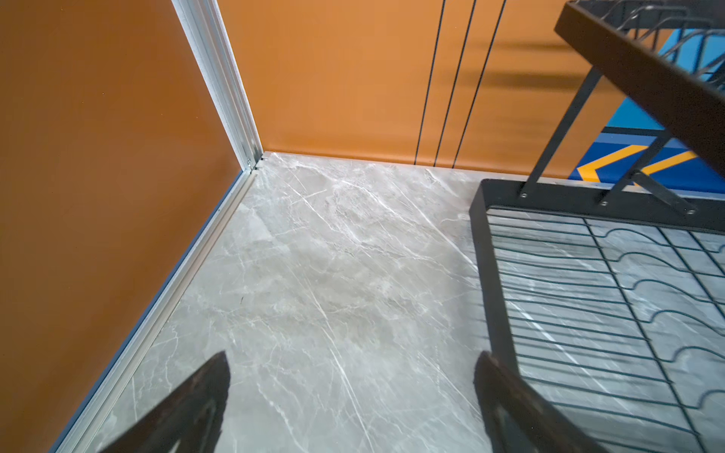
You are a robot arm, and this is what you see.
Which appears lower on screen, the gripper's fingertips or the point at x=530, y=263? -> The gripper's fingertips
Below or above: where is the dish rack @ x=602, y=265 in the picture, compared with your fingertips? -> Above
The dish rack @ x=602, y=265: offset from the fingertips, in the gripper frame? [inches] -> Right: 12.7 inches; down: 4.1 inches; forward: 8.0 inches
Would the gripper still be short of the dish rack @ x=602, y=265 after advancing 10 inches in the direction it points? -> No
